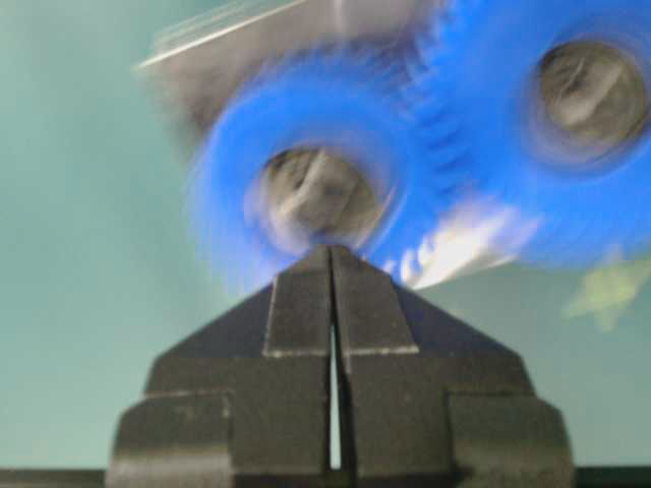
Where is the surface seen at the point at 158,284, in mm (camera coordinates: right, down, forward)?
(-62, 11, 251)

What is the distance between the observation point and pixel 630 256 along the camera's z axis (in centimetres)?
23.1

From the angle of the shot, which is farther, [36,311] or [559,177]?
[36,311]

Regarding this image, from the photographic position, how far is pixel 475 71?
5.97 inches

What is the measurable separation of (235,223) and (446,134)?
56 mm

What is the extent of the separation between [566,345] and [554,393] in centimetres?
2.2

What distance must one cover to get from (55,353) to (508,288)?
0.180m

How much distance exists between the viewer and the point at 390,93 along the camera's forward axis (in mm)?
153

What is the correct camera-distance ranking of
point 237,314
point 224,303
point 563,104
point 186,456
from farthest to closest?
point 224,303 → point 563,104 → point 237,314 → point 186,456

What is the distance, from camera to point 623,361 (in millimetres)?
248

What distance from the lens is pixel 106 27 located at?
21.3 centimetres

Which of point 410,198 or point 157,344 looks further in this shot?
point 157,344

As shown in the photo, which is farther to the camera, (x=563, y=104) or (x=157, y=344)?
(x=157, y=344)

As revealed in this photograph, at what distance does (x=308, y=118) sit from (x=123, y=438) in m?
0.096

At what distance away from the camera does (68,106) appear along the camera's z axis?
0.738 feet

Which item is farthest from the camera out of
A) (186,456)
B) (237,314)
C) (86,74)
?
(86,74)

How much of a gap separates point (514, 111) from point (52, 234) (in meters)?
0.173

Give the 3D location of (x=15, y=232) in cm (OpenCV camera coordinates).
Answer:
(-11.4, -0.8, 24.7)

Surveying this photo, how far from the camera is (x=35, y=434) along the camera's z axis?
0.288m

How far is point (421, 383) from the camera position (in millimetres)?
85

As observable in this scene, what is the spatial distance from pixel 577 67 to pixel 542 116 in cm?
1.3

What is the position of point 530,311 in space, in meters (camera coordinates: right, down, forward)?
(0.077, 0.021, 0.243)

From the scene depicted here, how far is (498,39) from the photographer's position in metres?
0.149
